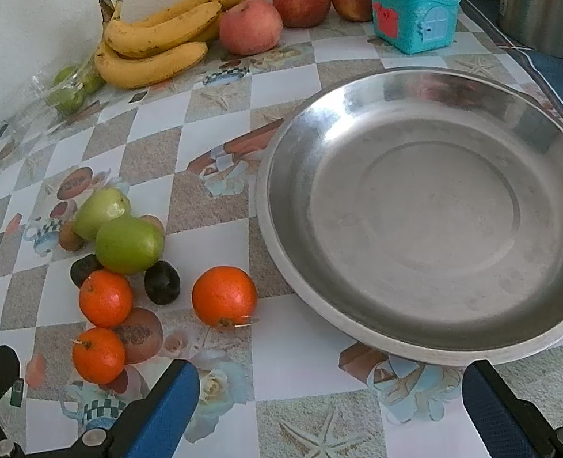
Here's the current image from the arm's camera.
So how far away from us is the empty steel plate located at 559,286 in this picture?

15.9 cm

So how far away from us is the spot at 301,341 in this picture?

19.0 cm

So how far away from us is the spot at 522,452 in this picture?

5.5 cm

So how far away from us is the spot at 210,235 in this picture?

24.5 cm

